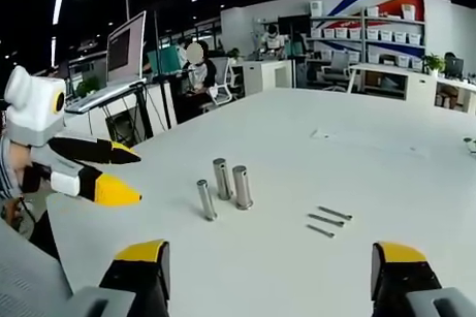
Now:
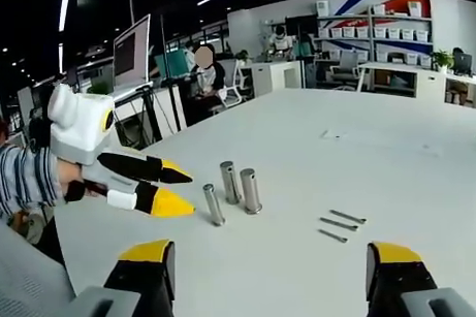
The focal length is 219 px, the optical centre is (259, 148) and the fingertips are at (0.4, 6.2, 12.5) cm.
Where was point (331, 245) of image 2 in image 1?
[319, 241]
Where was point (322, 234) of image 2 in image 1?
[311, 230]
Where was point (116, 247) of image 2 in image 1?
[110, 244]
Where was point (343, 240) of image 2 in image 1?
[330, 235]
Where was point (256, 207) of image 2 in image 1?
[247, 202]
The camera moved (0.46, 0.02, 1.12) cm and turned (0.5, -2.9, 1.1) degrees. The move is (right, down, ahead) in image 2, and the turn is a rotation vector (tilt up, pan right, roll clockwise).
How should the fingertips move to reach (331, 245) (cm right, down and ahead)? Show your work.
Match in image 1: (319, 241)
Lens distortion: too large to triangulate
Depth ≈ 23.3 cm
Right of the camera ≈ 8.6 cm
Down from the camera ≈ 11.7 cm
Offset = (right, down, depth) - fingertips = (8.6, 11.7, 23.3) - (0.4, 6.2, 12.5) = (8.2, 5.5, 10.8) cm
Would closing now pinch that exact spot? no
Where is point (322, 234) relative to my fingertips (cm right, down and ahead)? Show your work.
Match in image 1: (311, 230)
Lens distortion: small
With the camera's turn undone = (311, 230) rotated by (-0.5, 2.9, -1.1) degrees = (325, 232)
Parallax in x = 325 - 322 = 3 px, too small to triangulate
Depth ≈ 25.2 cm
Right of the camera ≈ 8.0 cm
Down from the camera ≈ 10.9 cm
Offset = (right, down, depth) - fingertips = (8.0, 10.9, 25.2) - (0.4, 6.2, 12.5) = (7.6, 4.7, 12.7) cm
Would closing now pinch that exact spot? no
